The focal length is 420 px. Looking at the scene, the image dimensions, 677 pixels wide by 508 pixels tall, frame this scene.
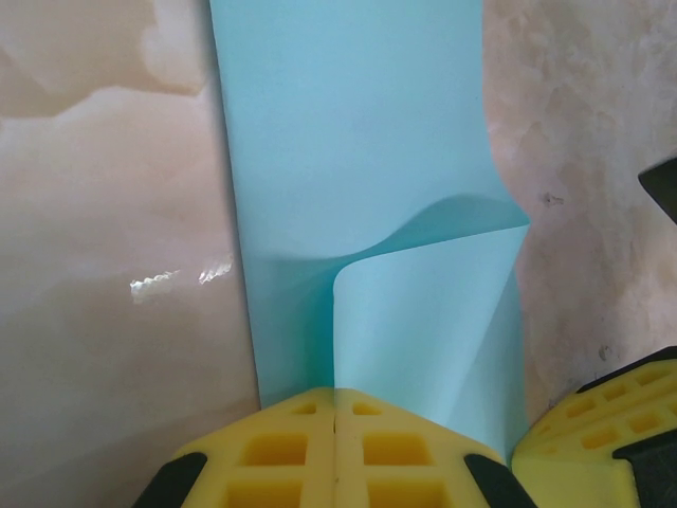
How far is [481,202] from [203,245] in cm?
9.2

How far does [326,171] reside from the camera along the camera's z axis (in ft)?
0.33

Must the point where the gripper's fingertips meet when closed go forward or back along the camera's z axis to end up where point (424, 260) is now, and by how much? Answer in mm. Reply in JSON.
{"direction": "forward", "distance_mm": 24}

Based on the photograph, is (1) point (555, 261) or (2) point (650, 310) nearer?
(1) point (555, 261)

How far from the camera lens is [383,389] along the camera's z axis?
105 mm

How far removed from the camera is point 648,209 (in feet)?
0.71

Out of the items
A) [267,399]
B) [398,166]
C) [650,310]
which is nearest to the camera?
[267,399]

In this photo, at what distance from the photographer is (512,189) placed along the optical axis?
0.15 m

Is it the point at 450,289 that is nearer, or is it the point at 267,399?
the point at 267,399

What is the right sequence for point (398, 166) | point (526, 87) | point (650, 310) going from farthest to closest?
point (650, 310), point (526, 87), point (398, 166)

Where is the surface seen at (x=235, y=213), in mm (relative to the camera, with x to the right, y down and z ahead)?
(-20, -9, 88)

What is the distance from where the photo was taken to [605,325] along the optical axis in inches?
7.03

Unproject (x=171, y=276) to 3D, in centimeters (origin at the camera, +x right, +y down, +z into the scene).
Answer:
(-3.1, 0.4, 8.0)

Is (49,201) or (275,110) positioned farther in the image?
(275,110)

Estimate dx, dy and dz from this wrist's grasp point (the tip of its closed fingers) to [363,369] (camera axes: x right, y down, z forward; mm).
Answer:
(7, -7, 8)

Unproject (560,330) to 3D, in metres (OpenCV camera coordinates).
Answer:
(0.087, 0.028, 0.158)

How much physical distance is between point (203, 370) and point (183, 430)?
0.037 ft

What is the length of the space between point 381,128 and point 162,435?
0.09 meters

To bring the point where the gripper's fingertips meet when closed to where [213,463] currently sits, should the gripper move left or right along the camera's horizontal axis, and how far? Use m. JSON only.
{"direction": "left", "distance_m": 0.018}

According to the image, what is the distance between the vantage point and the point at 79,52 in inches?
2.91

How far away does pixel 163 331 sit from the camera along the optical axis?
0.08 m

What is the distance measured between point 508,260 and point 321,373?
0.262 feet

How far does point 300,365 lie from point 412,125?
7.4 cm

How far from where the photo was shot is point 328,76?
0.10 meters

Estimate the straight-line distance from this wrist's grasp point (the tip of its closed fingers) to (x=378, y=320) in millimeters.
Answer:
25

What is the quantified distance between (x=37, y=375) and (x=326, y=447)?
0.158 ft

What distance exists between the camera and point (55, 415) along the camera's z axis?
0.07 meters
